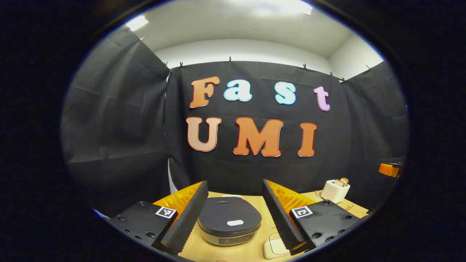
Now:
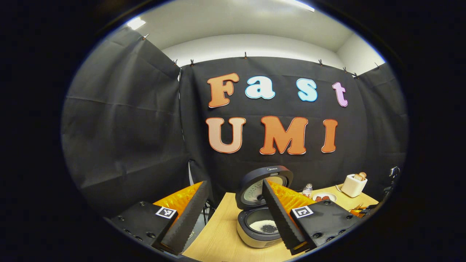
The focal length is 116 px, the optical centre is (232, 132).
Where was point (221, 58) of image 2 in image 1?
[208, 61]
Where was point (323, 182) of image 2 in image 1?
[300, 187]
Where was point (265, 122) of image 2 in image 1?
[240, 123]
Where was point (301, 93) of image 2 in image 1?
[278, 96]
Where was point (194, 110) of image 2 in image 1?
[177, 109]
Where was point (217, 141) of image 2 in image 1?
[194, 139]
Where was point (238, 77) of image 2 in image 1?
[219, 80]
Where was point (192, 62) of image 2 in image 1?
[181, 64]
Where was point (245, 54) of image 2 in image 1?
[230, 59]
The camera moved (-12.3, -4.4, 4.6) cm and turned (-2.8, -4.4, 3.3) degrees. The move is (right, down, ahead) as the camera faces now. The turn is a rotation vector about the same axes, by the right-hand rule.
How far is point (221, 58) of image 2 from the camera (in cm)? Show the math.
Same point in image 1: (208, 61)
Lens distortion: too large to triangulate
Depth: about 91.2 cm
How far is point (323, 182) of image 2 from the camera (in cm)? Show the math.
Same point in image 1: (300, 187)
Lens distortion: too large to triangulate
Depth: about 70.9 cm
